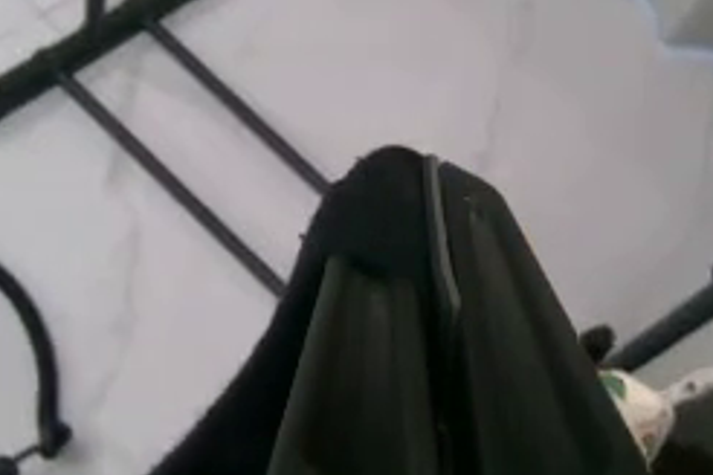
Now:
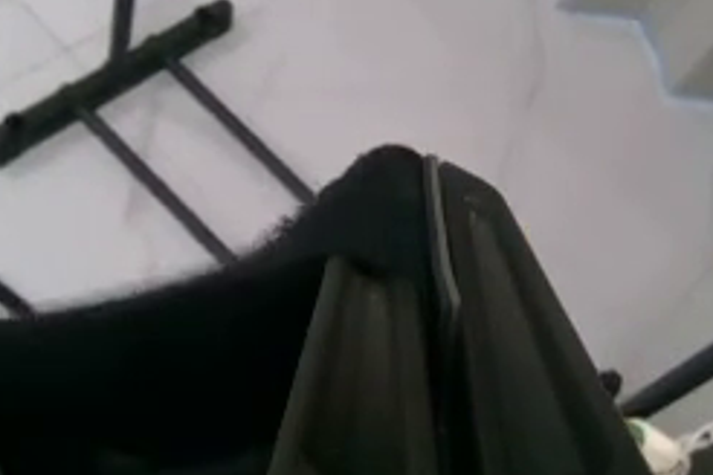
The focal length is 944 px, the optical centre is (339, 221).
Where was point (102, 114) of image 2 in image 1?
[81, 78]
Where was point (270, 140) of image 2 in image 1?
[254, 101]
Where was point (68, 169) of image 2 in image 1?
[47, 135]
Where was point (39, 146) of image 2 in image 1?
[16, 112]
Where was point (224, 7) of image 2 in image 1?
out of view
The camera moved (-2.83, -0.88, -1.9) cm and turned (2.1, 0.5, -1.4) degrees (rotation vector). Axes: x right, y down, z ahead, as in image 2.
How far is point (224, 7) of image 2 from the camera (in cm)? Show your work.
Same point in image 1: out of view, so can't triangulate
Depth by eye ≈ 131.3 cm
